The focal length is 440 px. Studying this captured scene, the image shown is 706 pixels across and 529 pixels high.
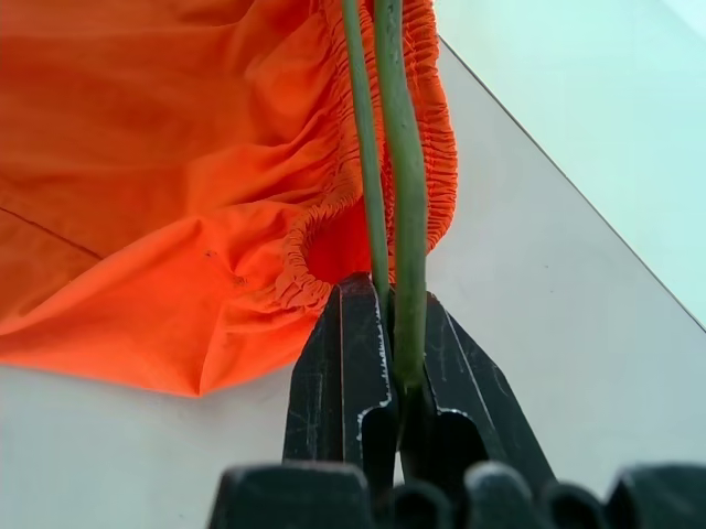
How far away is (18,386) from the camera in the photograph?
15.6 cm

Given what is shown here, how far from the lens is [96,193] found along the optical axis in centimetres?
18.3

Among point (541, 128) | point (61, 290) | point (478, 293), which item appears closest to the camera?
point (61, 290)

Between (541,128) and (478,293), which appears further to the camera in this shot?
(541,128)

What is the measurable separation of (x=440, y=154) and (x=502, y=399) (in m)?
0.09

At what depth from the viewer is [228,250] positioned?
0.15 m

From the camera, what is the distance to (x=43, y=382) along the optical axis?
0.522 ft

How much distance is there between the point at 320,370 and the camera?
6.5cm

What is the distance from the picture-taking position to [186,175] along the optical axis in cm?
18.8

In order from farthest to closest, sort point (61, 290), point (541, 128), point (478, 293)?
1. point (541, 128)
2. point (478, 293)
3. point (61, 290)

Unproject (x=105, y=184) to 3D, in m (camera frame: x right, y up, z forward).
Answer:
(-0.103, 0.034, 0.185)

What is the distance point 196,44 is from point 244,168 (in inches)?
3.45

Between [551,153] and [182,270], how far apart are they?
0.946 feet

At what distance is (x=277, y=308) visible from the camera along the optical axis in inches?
5.21

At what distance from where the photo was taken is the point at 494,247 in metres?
0.27

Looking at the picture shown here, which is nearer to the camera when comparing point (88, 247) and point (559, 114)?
point (88, 247)

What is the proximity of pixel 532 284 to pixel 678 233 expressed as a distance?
0.558 ft

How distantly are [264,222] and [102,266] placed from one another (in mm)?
61

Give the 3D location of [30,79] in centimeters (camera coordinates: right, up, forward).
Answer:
(-14.8, 8.6, 20.2)

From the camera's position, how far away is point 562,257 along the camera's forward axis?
0.950 ft

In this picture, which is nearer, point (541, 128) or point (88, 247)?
point (88, 247)

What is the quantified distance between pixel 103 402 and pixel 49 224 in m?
0.08

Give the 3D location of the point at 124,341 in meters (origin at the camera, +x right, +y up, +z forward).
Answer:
(-0.081, -0.028, 0.157)
